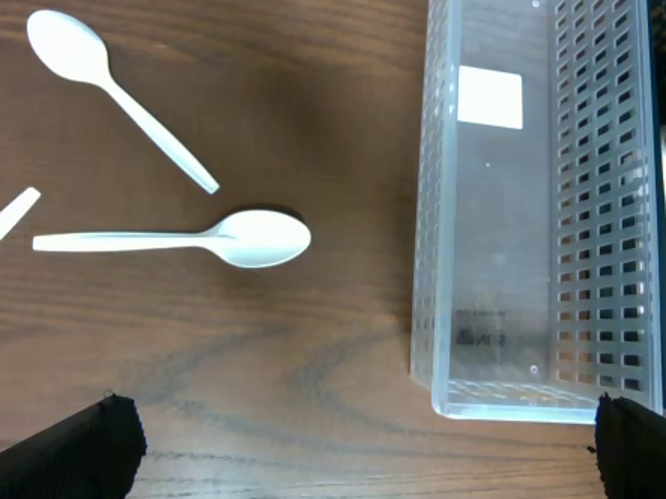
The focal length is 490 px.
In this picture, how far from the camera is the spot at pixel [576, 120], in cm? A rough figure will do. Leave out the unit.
34
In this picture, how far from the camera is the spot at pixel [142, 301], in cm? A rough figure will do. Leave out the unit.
31
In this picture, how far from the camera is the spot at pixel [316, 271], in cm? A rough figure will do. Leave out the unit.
33
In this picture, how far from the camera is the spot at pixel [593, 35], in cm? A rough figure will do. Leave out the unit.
33
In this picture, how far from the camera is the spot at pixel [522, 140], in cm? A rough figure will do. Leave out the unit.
36
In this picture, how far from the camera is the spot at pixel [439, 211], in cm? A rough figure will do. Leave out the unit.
26
